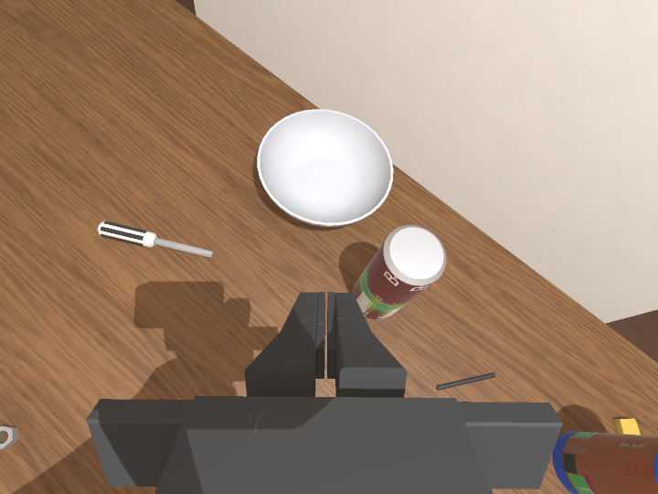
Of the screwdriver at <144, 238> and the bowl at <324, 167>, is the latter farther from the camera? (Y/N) Y.
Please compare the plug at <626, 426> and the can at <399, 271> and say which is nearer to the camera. The can.
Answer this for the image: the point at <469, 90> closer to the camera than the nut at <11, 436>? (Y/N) N.
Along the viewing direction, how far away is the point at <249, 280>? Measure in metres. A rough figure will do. About 0.42 metres.
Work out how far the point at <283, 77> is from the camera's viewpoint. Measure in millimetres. About 872 millimetres.
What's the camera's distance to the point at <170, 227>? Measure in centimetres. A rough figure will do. About 43 centimetres.
